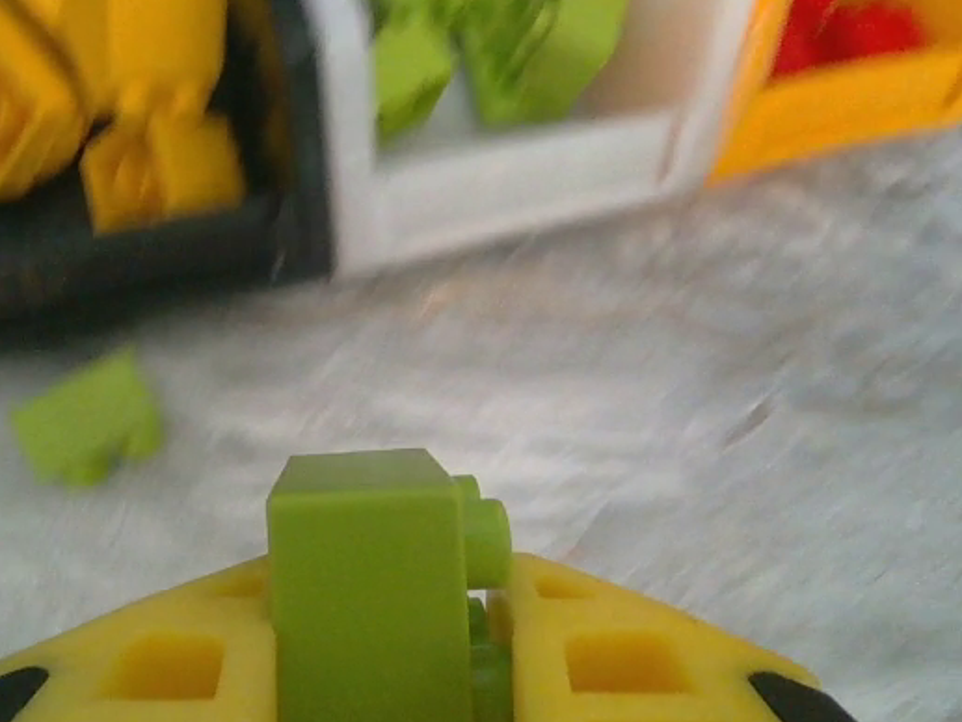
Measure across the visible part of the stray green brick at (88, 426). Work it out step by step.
Actual span ≈ 3.3 cm
Endpoints: (27, 458), (154, 392)
Span in the image = sqrt((154 - 27)^2 + (458 - 392)^2) = 143 px
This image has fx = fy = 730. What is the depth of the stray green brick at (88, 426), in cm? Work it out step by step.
Depth = focal length * actual span / span in the image = 730 * 3.3 / 143 = 16.8 cm
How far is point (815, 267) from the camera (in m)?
0.268
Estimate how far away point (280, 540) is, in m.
0.065
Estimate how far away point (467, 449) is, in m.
0.226
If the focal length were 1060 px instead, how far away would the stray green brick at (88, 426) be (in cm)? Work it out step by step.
Depth = focal length * actual span / span in the image = 1060 * 3.3 / 143 = 24.5 cm
